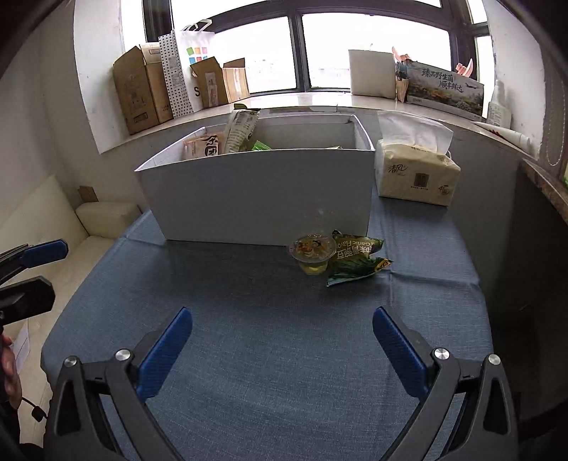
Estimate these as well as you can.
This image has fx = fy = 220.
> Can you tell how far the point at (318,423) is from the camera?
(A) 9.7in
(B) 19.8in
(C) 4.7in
C
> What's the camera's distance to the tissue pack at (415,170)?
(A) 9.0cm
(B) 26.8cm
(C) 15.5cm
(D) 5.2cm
B
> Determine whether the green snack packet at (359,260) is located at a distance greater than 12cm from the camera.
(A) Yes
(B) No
A
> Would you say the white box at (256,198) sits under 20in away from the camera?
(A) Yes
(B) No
A
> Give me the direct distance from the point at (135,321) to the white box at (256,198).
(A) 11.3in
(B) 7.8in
B
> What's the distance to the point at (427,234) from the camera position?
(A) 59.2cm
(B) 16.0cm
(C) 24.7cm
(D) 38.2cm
C
